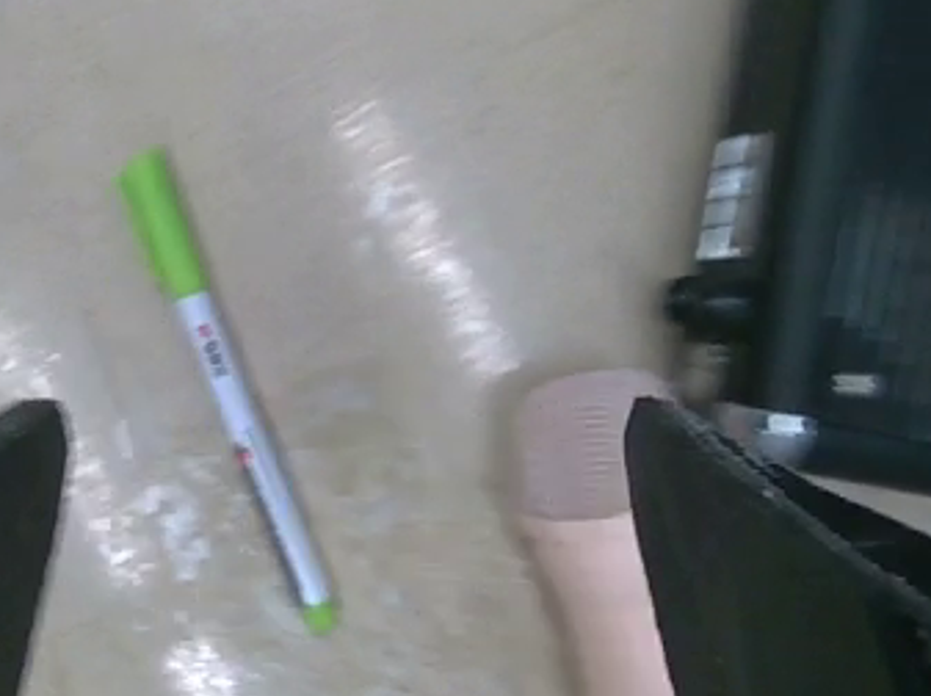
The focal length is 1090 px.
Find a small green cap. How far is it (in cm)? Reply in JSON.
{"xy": [150, 191], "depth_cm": 30.3}
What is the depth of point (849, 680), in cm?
8.4
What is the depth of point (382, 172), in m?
0.308
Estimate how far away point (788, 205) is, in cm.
25.4
